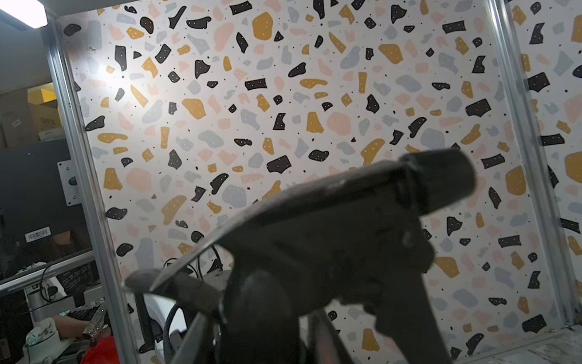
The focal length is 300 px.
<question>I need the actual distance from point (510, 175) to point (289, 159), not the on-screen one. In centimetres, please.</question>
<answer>about 53.2 cm</answer>
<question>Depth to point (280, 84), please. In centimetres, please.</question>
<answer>about 71.5 cm</answer>
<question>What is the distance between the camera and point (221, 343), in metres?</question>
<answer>about 0.083 m</answer>
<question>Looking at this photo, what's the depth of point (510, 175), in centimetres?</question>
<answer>about 77.9 cm</answer>
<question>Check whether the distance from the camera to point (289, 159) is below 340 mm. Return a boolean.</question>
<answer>false</answer>
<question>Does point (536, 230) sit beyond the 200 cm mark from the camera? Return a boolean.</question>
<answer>false</answer>
